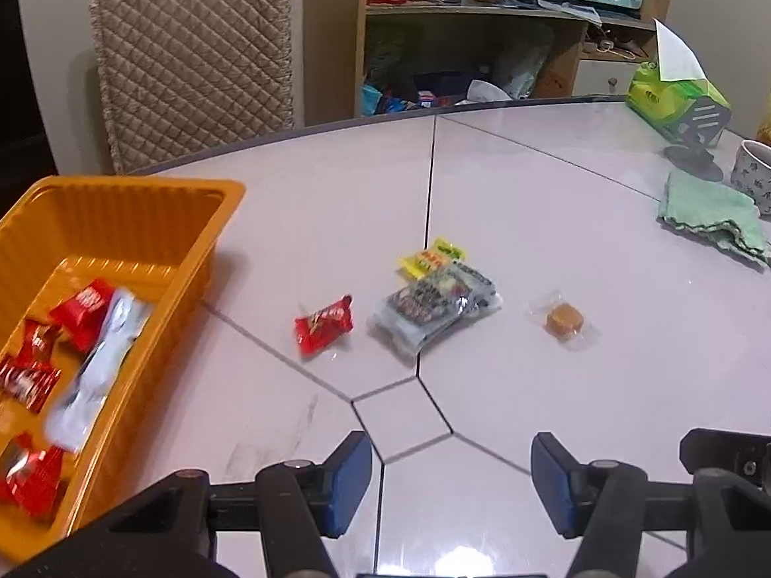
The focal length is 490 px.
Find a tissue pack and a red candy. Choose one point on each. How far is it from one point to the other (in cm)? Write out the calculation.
Tissue pack: pixel (674, 95), depth ≈ 59.0 cm
Red candy: pixel (325, 324), depth ≈ 30.0 cm
Difference across the image ≈ 50.4 cm
Depth difference = 59.0 − 30.0 = 29.0 cm
Straight-line distance = √(difference across the image² + depth difference²) = √(50.4² + 29.0²) = 58.1 cm
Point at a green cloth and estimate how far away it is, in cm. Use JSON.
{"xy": [714, 213], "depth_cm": 44.6}
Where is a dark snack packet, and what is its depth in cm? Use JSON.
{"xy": [436, 310], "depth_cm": 31.0}
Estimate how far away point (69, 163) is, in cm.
98.3
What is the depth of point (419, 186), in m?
0.450
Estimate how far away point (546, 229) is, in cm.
42.7
